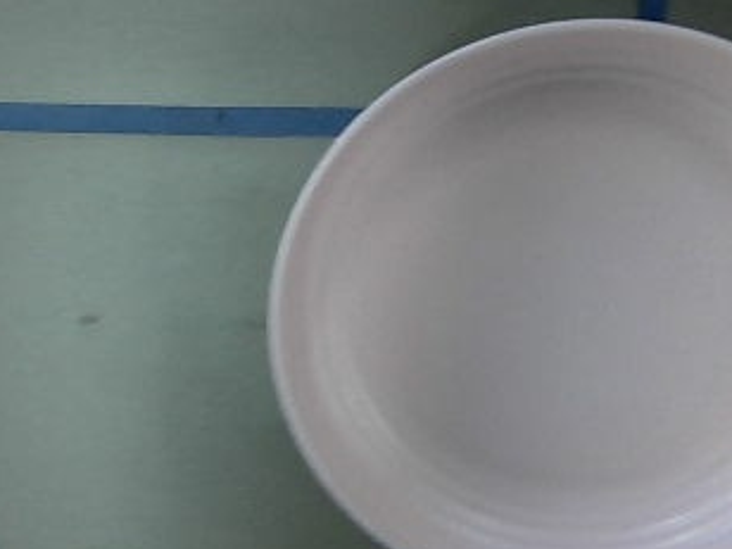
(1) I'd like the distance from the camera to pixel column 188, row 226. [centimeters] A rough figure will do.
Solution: About 39 centimeters
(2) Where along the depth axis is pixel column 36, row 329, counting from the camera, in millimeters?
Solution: About 407 millimeters
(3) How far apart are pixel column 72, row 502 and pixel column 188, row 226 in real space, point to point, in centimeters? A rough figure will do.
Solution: About 12 centimeters
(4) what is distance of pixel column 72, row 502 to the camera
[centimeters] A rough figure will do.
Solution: About 43 centimeters
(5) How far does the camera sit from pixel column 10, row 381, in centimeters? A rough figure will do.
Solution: About 42 centimeters
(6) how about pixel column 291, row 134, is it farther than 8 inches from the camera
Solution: Yes
